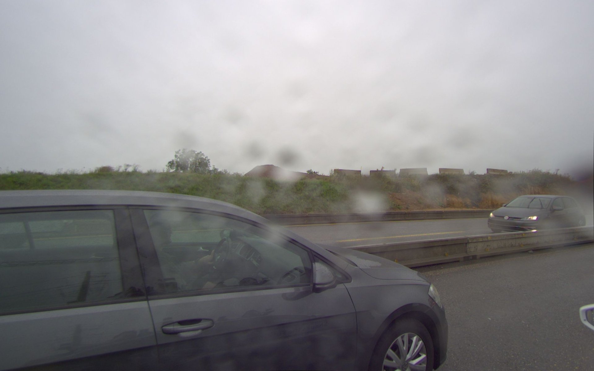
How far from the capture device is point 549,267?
814 cm

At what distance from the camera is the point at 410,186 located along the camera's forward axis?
1169 inches

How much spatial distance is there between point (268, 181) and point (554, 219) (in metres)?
17.4

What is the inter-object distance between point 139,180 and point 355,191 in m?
15.6

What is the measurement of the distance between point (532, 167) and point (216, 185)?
39876 millimetres

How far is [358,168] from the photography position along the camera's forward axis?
112 feet

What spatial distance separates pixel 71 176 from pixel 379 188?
72.5 feet

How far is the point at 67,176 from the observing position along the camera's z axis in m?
17.1

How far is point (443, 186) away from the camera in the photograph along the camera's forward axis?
1334 inches

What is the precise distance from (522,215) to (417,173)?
23996 millimetres

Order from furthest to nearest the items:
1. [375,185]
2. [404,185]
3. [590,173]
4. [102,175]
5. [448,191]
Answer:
[448,191] → [404,185] → [375,185] → [102,175] → [590,173]

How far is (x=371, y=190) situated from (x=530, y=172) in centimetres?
2554

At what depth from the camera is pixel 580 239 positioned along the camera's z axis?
784cm

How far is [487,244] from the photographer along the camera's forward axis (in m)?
7.29

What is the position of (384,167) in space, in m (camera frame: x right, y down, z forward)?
(9.95, -2.24, 35.64)

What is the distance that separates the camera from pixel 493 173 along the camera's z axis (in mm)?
36984

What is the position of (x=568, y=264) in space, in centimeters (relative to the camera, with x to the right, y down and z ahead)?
(695, 191, 788)

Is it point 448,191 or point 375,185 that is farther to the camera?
point 448,191

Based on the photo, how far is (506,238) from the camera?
7.76 meters

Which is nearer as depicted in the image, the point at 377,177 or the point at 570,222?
the point at 570,222

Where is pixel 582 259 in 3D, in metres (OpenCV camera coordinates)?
(7.17, 1.75, 7.72)

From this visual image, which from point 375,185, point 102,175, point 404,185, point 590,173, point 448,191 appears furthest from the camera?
point 448,191

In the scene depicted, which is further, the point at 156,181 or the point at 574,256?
the point at 156,181
